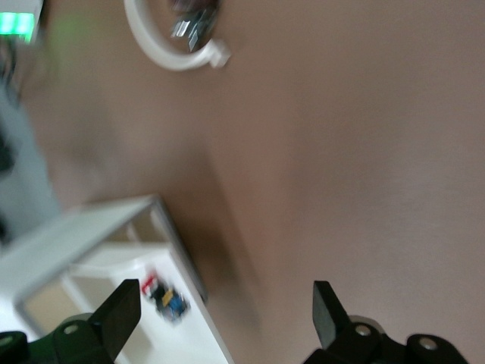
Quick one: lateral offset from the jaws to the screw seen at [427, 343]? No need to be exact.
Right 7 centimeters.

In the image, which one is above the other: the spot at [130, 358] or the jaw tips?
The jaw tips.

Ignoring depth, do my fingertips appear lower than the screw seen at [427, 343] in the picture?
No.

